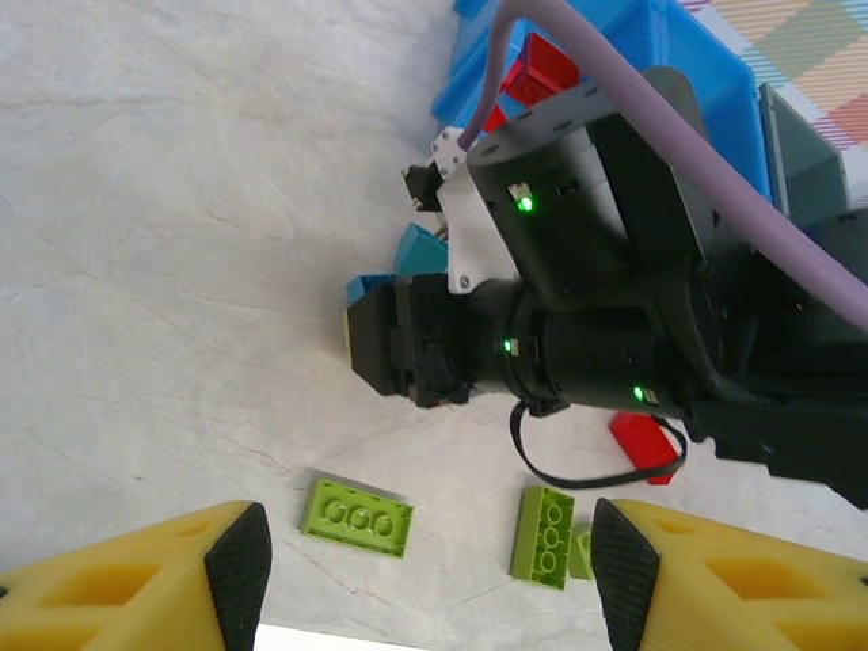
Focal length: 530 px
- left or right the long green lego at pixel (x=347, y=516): Left
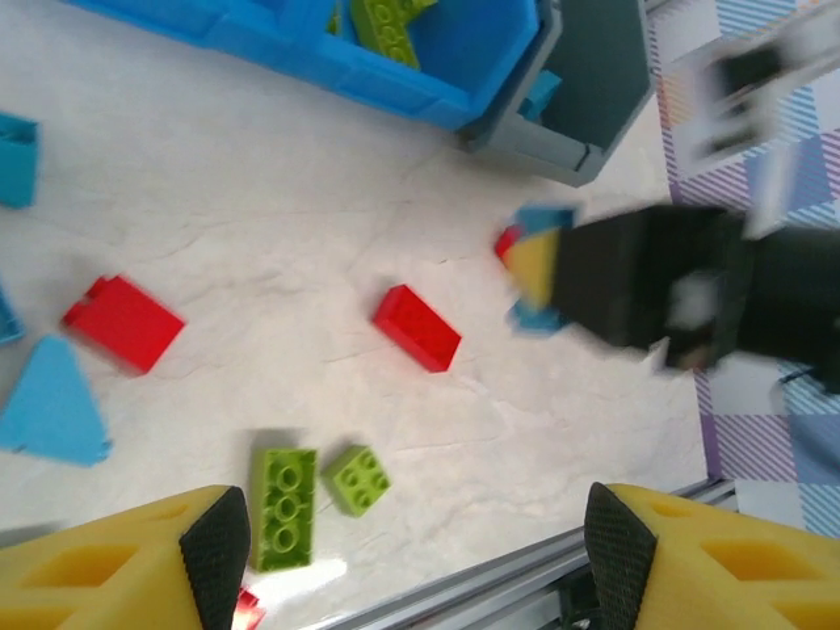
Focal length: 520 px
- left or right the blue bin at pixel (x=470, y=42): Right
